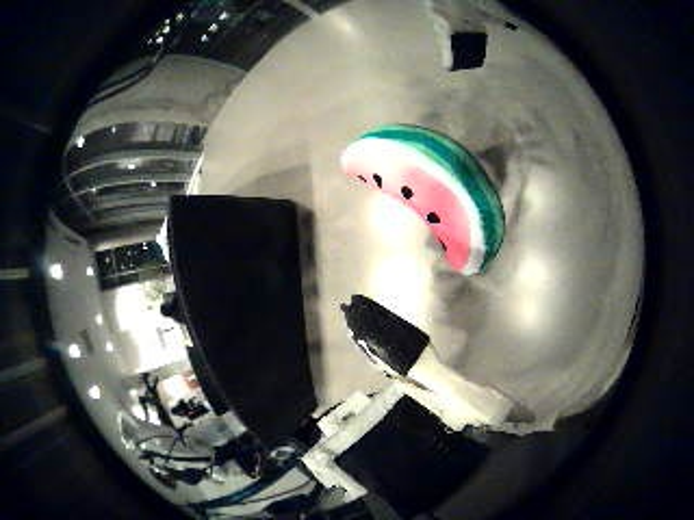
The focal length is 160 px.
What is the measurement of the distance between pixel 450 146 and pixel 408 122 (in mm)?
83

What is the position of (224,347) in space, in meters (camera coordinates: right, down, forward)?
(-0.114, 0.087, 0.119)

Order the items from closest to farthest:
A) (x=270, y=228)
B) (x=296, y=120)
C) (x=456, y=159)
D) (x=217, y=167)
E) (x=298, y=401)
(x=456, y=159) → (x=270, y=228) → (x=296, y=120) → (x=298, y=401) → (x=217, y=167)

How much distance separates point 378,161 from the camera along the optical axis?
9.2 cm

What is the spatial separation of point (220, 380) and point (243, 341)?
0.166 ft

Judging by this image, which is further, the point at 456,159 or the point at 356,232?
the point at 356,232

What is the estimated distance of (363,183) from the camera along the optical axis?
150 mm

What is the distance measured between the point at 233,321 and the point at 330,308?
11.0 cm

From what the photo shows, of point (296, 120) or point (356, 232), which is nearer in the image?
point (356, 232)

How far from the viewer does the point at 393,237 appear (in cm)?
14.2

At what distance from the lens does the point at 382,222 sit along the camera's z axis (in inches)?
5.73

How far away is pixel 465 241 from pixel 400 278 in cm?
7.3

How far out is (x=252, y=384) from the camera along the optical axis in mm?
141

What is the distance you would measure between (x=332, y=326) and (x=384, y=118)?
0.24 metres

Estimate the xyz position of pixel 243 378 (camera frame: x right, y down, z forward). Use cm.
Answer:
(-11.0, 13.3, 13.3)

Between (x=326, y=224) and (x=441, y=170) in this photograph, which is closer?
(x=441, y=170)

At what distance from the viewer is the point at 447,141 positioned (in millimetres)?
65

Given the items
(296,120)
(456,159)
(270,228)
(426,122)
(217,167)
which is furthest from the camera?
(217,167)

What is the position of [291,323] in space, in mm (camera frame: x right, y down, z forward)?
(-69, 89, 200)

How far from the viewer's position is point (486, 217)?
67 mm

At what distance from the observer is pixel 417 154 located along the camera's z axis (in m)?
0.07

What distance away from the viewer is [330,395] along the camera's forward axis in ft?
0.75
